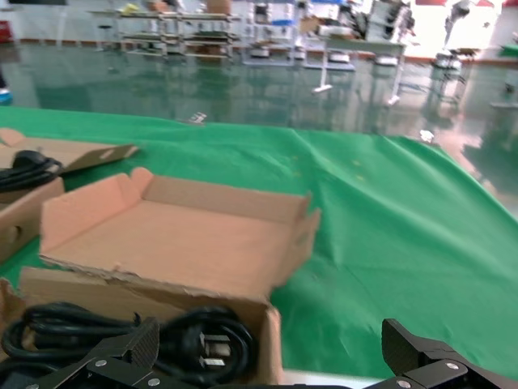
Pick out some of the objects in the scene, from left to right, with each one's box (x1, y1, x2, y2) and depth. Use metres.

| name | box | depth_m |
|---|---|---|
| green tablecloth | [0, 108, 518, 378] | 0.403 |
| black power cable | [0, 302, 257, 387] | 0.245 |
| black power cable | [0, 150, 63, 193] | 0.385 |
| open cardboard box | [0, 128, 137, 263] | 0.356 |
| open cardboard box | [0, 267, 282, 384] | 0.284 |
| open cardboard box | [40, 168, 320, 384] | 0.355 |
| black stool | [98, 24, 113, 50] | 5.332 |
| open cardboard box | [299, 16, 321, 33] | 3.098 |

